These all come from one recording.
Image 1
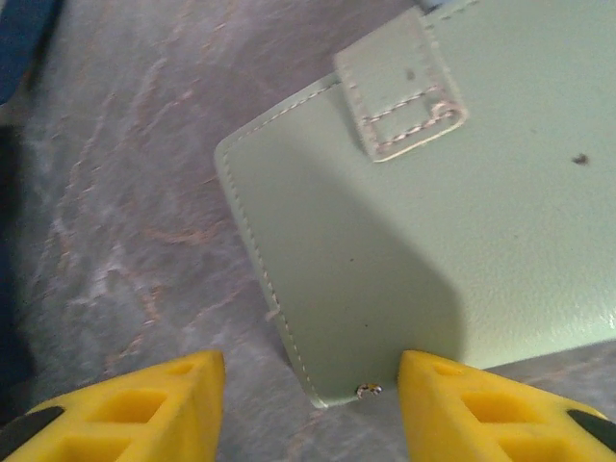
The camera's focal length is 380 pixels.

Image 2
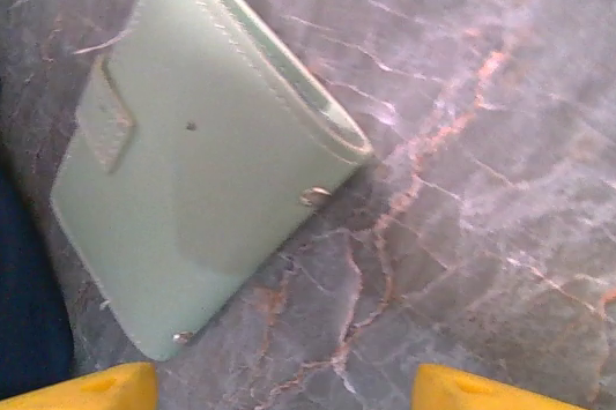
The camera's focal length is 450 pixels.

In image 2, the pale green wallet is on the left.
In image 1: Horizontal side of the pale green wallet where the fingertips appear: left
